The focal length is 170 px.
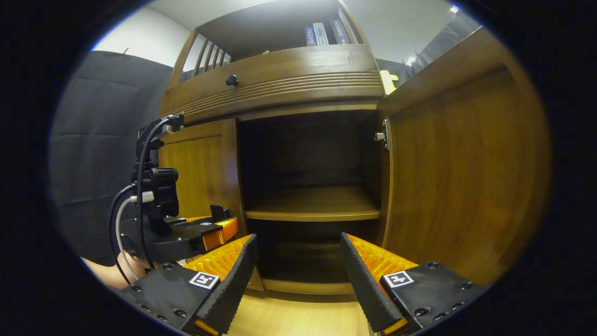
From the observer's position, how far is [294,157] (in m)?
0.67

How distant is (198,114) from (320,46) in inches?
12.44

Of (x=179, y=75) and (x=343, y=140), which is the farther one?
(x=343, y=140)

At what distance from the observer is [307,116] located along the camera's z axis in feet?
1.15

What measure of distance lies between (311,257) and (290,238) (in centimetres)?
19.2

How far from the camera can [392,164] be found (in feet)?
0.78

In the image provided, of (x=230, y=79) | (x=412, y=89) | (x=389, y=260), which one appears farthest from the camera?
(x=230, y=79)

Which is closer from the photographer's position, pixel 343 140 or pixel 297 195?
pixel 297 195

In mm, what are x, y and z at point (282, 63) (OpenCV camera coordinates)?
(-32, -239, 280)

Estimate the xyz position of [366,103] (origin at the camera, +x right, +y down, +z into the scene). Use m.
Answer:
(0.123, -0.131, 0.264)

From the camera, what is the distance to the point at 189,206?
354mm

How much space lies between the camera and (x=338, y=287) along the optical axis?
1.204ft

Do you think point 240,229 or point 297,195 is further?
point 297,195

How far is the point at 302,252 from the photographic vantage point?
584 millimetres

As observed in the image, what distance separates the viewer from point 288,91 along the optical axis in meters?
0.28

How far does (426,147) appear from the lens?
14.7cm

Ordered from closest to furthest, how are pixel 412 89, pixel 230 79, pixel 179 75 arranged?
pixel 412 89, pixel 230 79, pixel 179 75

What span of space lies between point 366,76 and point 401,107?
11.8 cm

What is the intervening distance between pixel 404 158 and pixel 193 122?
16.86 inches

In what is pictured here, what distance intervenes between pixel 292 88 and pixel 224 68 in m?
0.19

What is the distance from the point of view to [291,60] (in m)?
0.28

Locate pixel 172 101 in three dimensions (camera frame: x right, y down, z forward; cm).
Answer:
(-35.0, -20.8, 33.7)

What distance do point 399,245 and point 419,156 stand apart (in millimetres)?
156
